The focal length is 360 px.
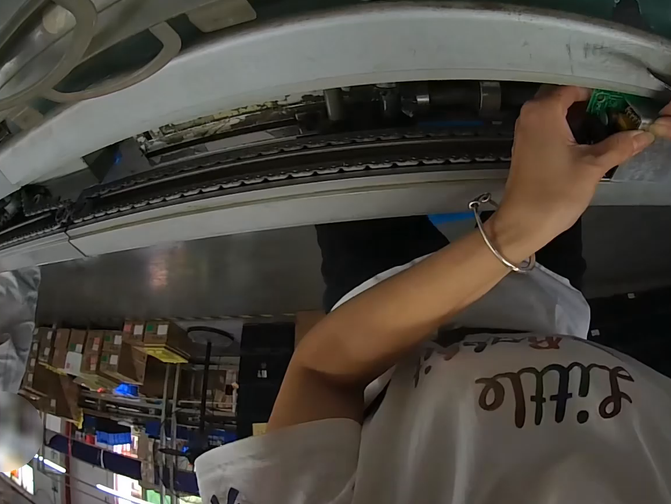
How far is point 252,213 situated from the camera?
295mm

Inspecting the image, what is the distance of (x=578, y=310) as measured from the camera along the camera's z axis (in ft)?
1.178

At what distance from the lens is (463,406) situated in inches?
7.25

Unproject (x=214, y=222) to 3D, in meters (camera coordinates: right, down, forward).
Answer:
(-0.105, -0.026, 0.297)

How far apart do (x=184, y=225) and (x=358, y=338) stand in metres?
0.184

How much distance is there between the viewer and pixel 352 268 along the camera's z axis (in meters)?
0.466

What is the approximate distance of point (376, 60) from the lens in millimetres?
161

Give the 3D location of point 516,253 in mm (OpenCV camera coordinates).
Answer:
(101, 0, 182)

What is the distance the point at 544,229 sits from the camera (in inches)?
6.69

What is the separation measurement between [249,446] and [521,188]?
225mm

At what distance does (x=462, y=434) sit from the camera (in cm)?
17.0

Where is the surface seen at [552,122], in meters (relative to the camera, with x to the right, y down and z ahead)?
(0.119, -0.076, 0.165)

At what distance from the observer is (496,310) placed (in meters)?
0.350

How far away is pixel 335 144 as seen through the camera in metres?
0.265
